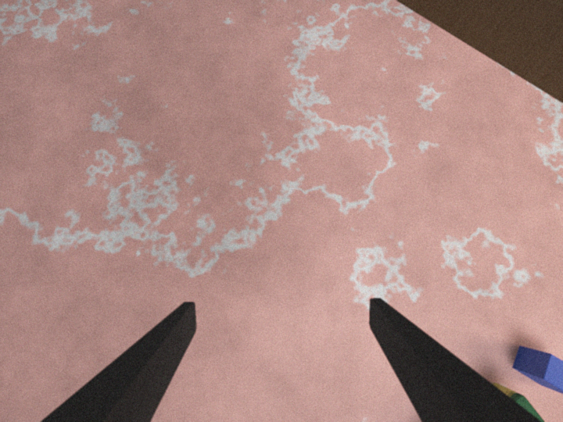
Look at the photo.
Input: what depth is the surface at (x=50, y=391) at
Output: ~0.209 metres
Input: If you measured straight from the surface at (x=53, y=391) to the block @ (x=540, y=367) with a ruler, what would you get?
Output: ~0.387 metres
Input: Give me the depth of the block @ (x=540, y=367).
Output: ~0.196 metres
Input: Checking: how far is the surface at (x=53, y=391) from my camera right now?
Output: ~0.209 metres
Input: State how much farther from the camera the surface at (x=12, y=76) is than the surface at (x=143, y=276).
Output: ~0.060 metres
